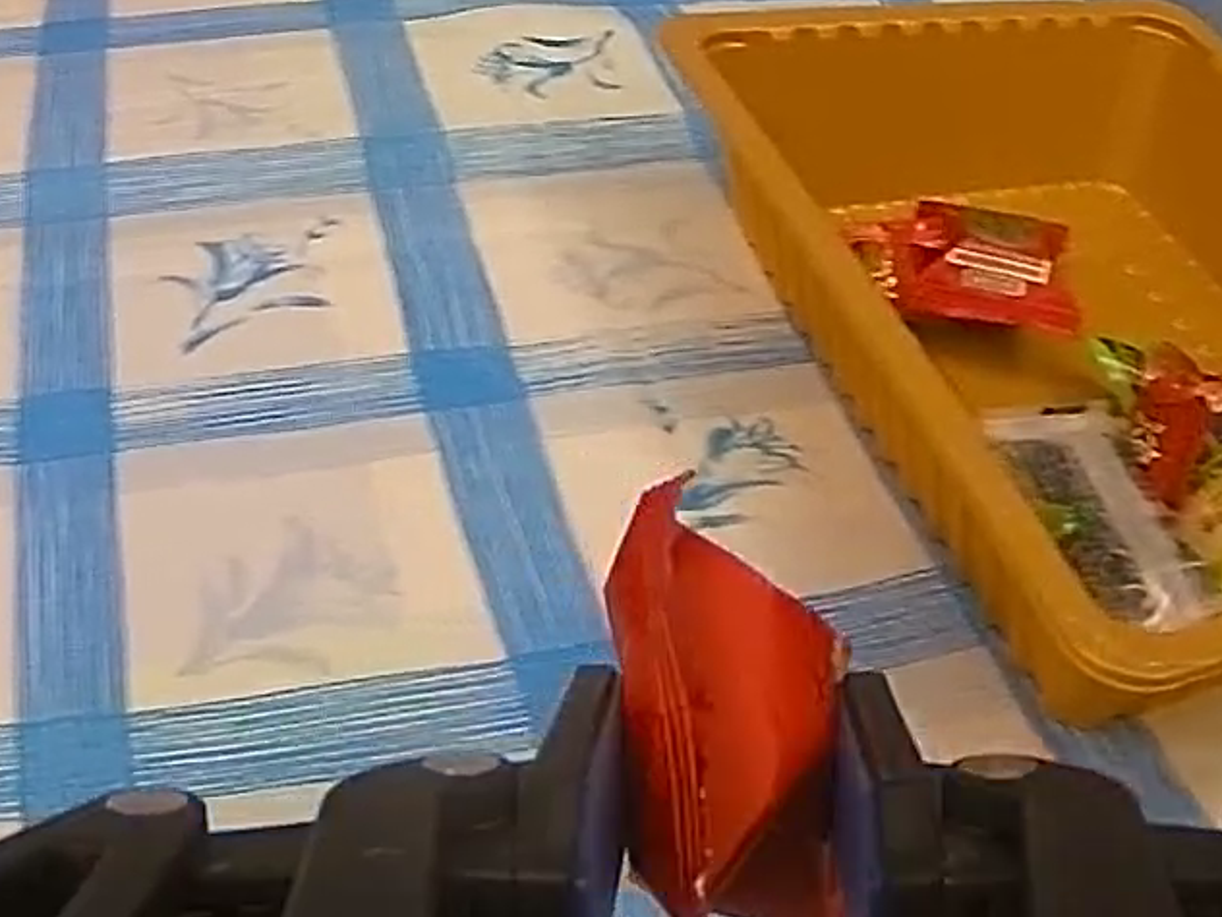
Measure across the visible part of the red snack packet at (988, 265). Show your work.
Real span ≈ 4.9 cm
Endpoints: (900, 256), (1056, 272)
Apparent span = √((1056 − 900)² + (272 − 256)²) = 157 px
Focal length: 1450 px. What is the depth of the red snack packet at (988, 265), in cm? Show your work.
Distance from the camera = focal length × real span / apparent span = 1450 × 4.9 / 157 = 45.3 cm
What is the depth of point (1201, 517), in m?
0.37
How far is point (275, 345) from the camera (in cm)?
40.7
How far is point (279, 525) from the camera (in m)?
0.35
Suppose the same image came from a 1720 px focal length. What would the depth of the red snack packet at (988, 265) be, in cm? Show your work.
Distance from the camera = focal length × real span / apparent span = 1720 × 4.9 / 157 = 53.7 cm
